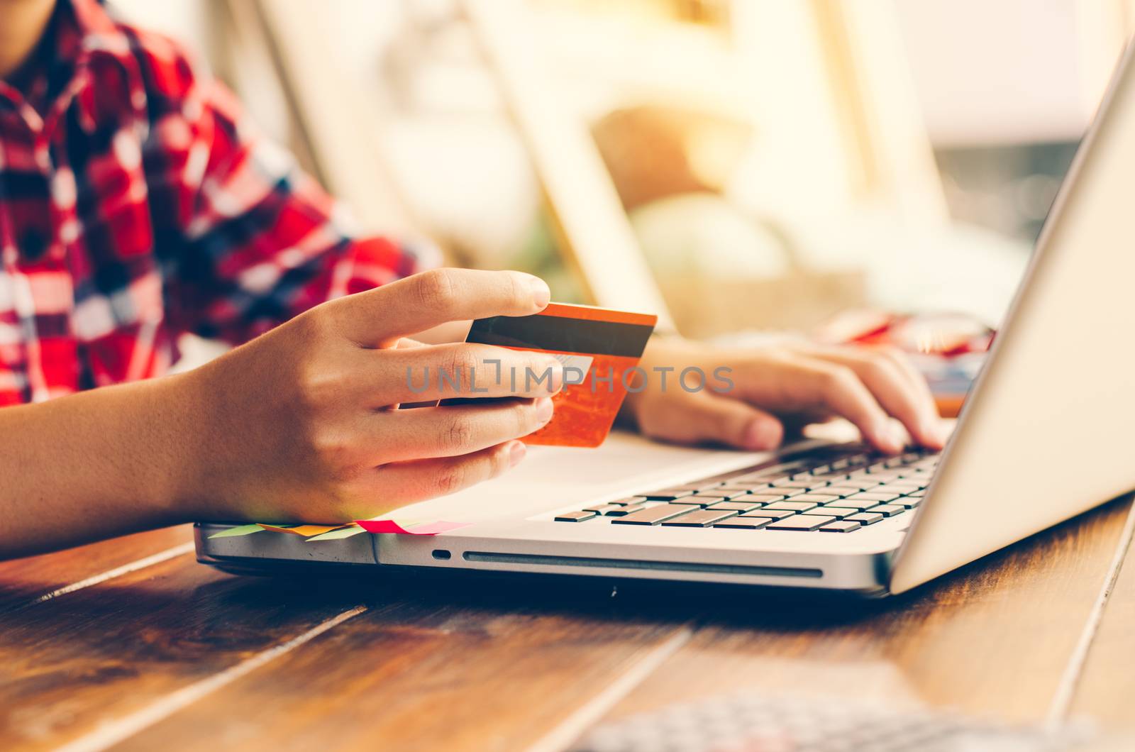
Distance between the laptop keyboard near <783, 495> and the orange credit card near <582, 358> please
Around 8.9cm
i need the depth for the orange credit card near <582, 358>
Around 55.5cm
